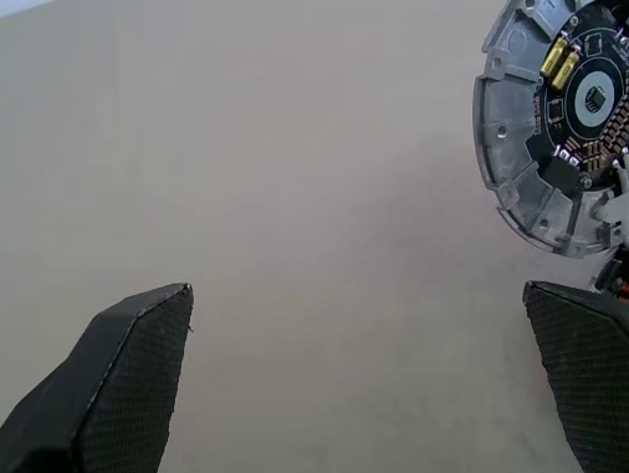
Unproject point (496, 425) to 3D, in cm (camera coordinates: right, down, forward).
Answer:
(4.8, 5.0, 12.9)

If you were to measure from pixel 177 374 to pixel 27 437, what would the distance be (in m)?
0.037

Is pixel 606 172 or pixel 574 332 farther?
pixel 606 172

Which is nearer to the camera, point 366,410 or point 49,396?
point 49,396

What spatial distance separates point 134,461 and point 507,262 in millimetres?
135

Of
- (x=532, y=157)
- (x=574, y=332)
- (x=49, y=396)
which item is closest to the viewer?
(x=49, y=396)

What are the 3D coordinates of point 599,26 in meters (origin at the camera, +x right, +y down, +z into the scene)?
(0.069, -0.051, 0.122)

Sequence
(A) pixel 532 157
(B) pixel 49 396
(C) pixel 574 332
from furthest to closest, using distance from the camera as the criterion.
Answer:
(A) pixel 532 157, (C) pixel 574 332, (B) pixel 49 396

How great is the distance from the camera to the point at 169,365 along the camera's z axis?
0.087 metres

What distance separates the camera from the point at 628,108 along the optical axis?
0.427 ft

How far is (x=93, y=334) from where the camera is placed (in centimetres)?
7.1

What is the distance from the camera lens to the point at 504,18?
0.351ft

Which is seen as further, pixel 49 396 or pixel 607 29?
pixel 607 29

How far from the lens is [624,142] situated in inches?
5.25

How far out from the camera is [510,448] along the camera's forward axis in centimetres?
12.4

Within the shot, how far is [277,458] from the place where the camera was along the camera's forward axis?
12.5 cm

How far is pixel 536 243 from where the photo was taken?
0.415 ft

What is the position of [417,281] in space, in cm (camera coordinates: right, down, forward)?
(3.4, 1.5, 16.4)

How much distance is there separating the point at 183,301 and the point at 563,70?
0.103 metres

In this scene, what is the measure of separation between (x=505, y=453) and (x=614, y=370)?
6.2 centimetres

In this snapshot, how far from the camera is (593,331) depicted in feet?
0.258

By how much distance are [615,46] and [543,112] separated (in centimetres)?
2.7

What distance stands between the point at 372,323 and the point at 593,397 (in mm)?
81
